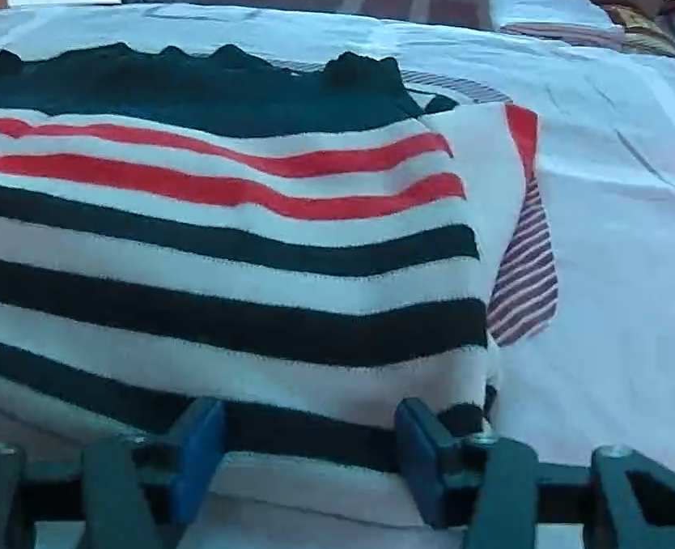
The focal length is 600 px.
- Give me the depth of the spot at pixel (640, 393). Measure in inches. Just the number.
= 6.9
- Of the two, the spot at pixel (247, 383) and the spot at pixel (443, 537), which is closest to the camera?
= spot at pixel (443, 537)
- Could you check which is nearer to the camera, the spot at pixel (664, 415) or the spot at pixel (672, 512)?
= spot at pixel (672, 512)
